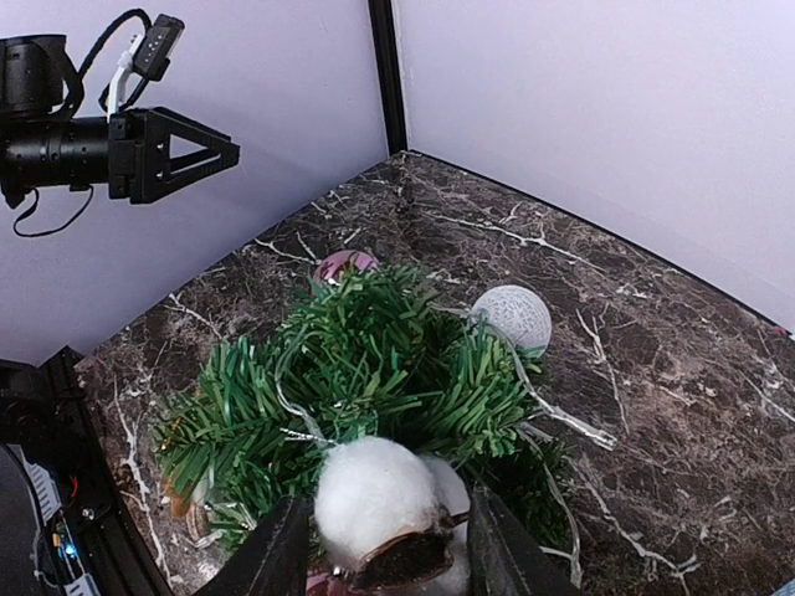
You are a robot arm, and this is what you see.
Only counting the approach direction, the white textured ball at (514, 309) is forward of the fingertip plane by 0.141m.
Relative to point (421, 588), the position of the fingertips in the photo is higher.
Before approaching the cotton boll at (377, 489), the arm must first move 0.002m to the left and 0.015m up.
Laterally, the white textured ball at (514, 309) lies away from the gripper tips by 0.070m to the right.
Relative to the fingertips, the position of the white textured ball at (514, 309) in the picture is higher.
